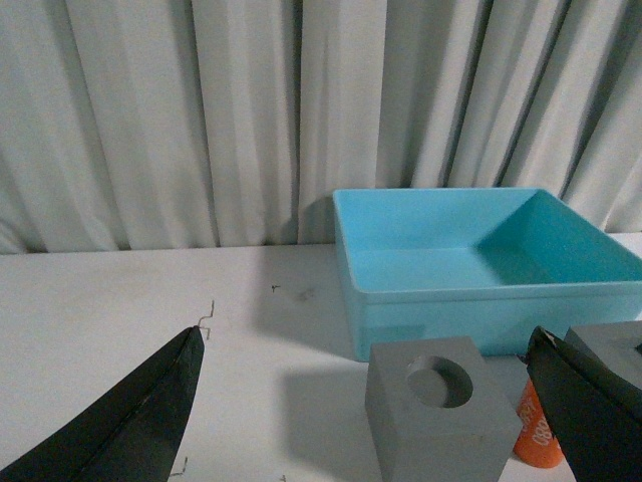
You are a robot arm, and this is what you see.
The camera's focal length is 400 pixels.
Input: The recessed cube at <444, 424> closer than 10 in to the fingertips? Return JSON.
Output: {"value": true}
